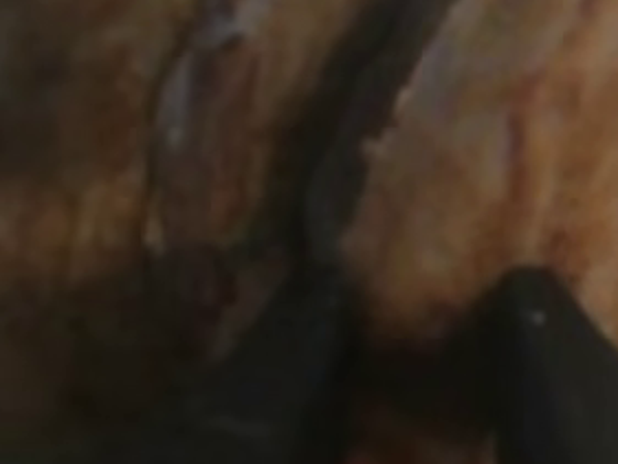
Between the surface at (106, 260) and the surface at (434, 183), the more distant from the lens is the surface at (106, 260).
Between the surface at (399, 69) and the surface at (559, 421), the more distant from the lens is the surface at (399, 69).
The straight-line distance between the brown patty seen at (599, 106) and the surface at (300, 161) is 3.7 centimetres.
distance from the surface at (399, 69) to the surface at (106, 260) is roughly 4.5 centimetres
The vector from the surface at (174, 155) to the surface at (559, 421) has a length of 6.6 centimetres.
